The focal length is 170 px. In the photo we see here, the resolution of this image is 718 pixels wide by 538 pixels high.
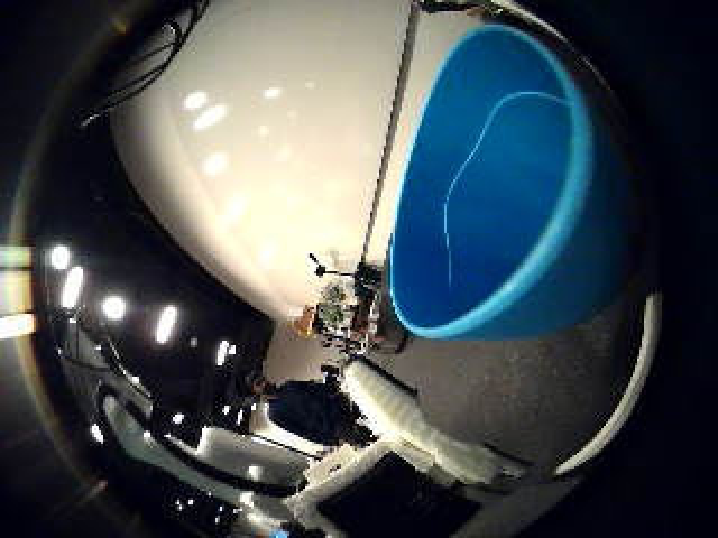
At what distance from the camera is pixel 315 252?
1490 mm

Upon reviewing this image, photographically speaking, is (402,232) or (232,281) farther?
(232,281)

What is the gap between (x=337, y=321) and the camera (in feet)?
5.577

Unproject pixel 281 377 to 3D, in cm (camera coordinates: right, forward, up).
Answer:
(-255.0, 482.4, -376.6)

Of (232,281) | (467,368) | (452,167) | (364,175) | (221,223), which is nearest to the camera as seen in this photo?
(452,167)

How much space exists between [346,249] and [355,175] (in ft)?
2.136

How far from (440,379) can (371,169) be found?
0.845 metres

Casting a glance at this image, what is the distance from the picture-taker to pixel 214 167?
871 millimetres

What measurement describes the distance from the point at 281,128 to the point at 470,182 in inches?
36.84

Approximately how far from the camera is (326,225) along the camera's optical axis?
1.173m

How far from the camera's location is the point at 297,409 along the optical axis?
1147mm

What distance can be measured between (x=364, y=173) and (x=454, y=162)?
81.0 centimetres

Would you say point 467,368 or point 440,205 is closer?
point 440,205

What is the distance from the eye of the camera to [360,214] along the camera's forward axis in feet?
3.353

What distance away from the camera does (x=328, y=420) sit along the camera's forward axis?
1131 millimetres

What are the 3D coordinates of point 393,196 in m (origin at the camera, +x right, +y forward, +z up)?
(0.193, 0.859, 0.372)

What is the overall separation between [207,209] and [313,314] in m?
2.130

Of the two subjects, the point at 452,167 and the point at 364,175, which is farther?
the point at 364,175

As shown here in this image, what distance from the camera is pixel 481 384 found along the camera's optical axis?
0.423 feet

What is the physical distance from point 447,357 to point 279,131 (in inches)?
41.02

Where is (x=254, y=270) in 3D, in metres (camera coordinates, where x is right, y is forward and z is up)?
(-1.446, 2.190, -0.056)

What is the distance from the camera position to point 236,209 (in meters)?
1.215

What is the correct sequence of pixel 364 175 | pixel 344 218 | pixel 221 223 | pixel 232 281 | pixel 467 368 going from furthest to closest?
pixel 232 281 → pixel 221 223 → pixel 344 218 → pixel 364 175 → pixel 467 368
